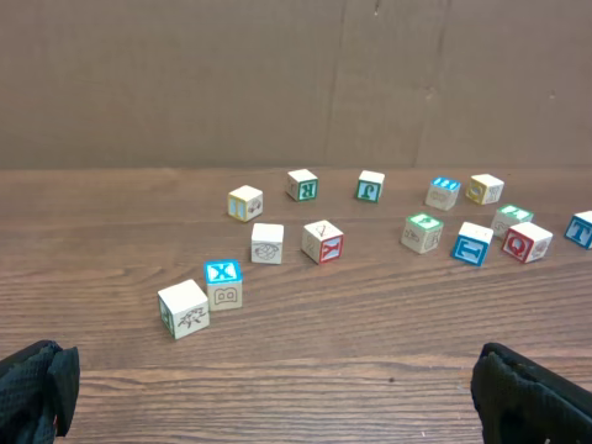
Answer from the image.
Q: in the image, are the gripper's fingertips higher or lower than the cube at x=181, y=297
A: lower
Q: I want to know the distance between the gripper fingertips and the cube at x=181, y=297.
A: 0.230m
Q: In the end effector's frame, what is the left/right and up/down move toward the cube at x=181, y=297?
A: 0.062m left, 0.119m down
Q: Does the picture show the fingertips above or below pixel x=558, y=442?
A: above
